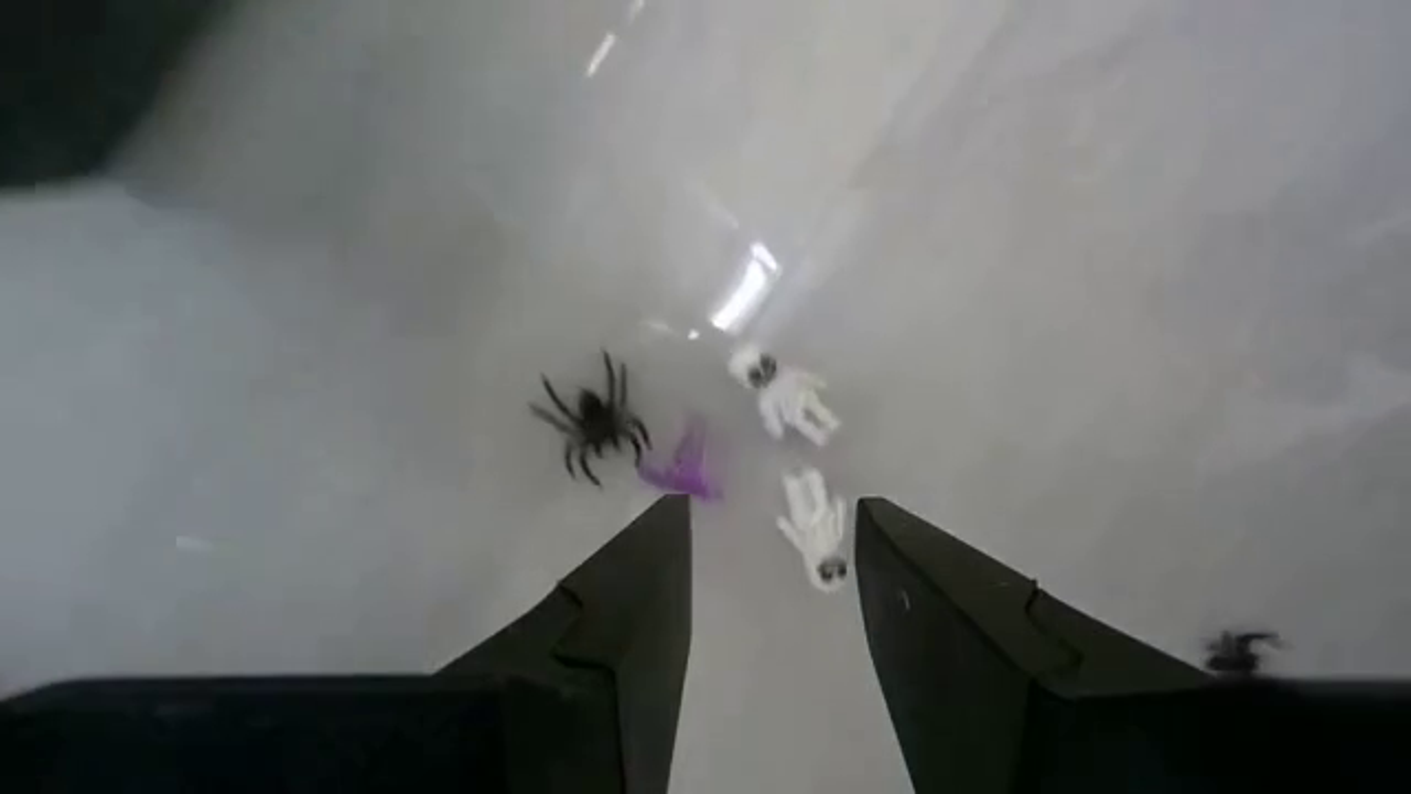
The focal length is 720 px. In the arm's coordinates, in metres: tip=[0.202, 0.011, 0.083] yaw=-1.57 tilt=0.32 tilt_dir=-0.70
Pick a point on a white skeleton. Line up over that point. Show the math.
White skeleton: at (790, 406)
Spot straight below the gripper: (681, 438)
Error right in the picture ≈ 0.028 m
Error up in the picture ≈ 0.009 m
Picture right, in the arm's axes = (cos(yaw), sin(yaw)) = (cos(-1.57), sin(-1.57)) = (0.001, -1.000)
Picture up, in the arm's axes = (-sin(yaw), cos(yaw)) = (1.000, 0.001)
Move = error right · picture right + error up · picture up = 0.028 · (0.001, -1.000) + 0.009 · (1.000, 0.001) = (0.009, -0.028) m
Target = tip + move = (0.202, 0.011) + (0.009, -0.028) = (0.211, -0.017) m
Length of the move = √(0.009² + (-0.028)²) = 0.029 m
Lined up before the move (within 0.02 m)? 0.029 ≥ 0.02, so no
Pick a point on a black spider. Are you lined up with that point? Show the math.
Black spider: at (605, 422)
Spot straight below the gripper: (681, 438)
Error right in the picture ≈ -0.021 m
Error up in the picture ≈ 0.005 m
Picture right, in the arm's axes = (cos(yaw), sin(yaw)) = (cos(-1.57), sin(-1.57)) = (0.001, -1.000)
Picture up, in the arm's axes = (-sin(yaw), cos(yaw)) = (1.000, 0.001)
Move = error right · picture right + error up · picture up = -0.021 · (0.001, -1.000) + 0.005 · (1.000, 0.001) = (0.005, 0.021) m
Target = tip + move = (0.202, 0.011) + (0.005, 0.021) = (0.207, 0.032) m
Length of the move = √(0.005² + 0.021²) = 0.022 m
Lined up (within 0.02 m)? 0.022 ≥ 0.02, so no
